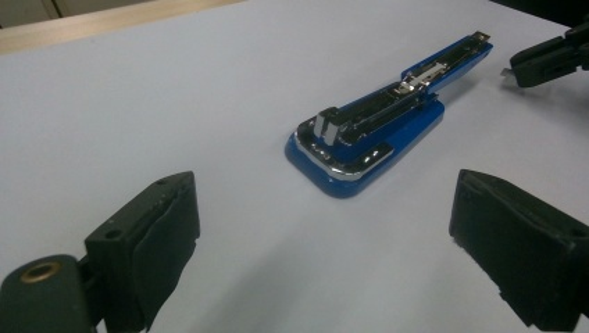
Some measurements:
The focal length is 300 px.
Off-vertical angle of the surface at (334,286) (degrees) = 90
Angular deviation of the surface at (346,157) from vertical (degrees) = 80
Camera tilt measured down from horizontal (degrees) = 48
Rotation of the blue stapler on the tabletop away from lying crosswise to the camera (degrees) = 41
